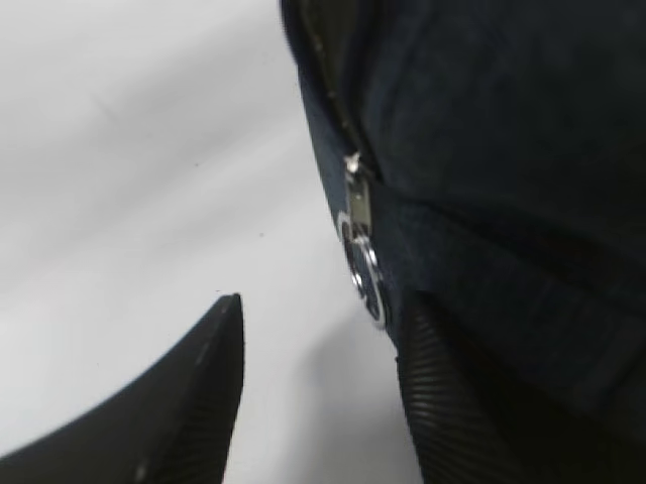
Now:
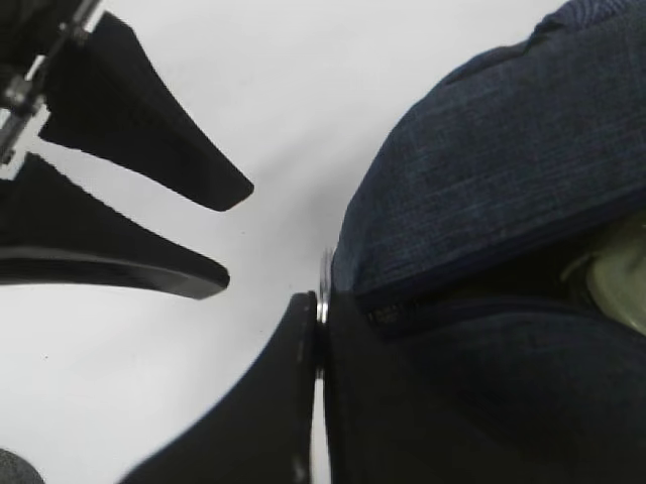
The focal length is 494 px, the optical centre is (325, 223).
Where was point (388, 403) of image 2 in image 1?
on the gripper
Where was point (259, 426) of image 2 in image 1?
on the gripper
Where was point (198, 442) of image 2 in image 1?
on the gripper
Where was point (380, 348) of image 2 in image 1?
on the gripper
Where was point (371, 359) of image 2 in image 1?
on the gripper
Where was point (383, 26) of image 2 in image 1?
out of view
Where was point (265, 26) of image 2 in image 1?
out of view
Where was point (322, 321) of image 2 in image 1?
on the gripper
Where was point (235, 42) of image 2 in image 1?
out of view
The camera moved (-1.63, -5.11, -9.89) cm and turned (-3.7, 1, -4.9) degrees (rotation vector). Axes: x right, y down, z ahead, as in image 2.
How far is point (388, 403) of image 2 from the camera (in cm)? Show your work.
In image 1: it moves with the camera, so can't triangulate
Depth by eye ~ 7.4 cm
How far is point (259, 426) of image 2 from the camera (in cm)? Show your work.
In image 1: it moves with the camera, so can't triangulate
Depth by eye ~ 6.8 cm
